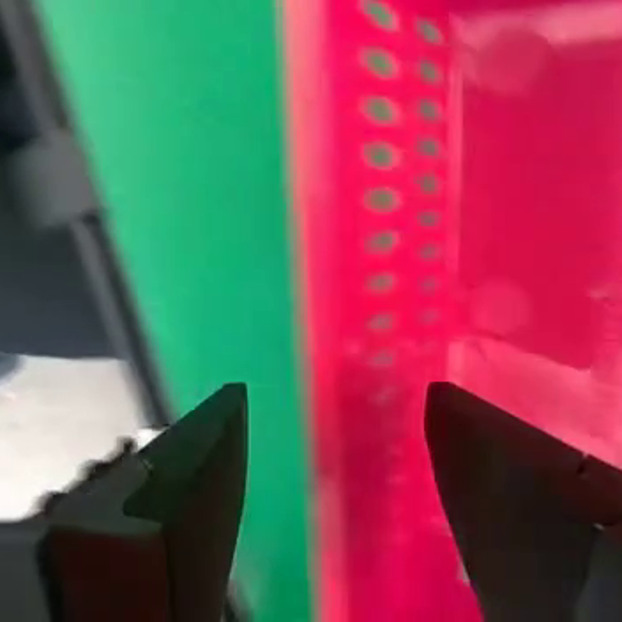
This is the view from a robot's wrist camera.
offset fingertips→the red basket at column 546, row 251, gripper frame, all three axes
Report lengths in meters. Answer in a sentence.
Using the gripper's own axes, the move from the fingertips to the red basket at column 546, row 251 is 0.050 m to the right, 0.021 m up and 0.032 m forward.
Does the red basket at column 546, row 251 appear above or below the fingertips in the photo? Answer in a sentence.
In the photo, the red basket at column 546, row 251 is above the fingertips.
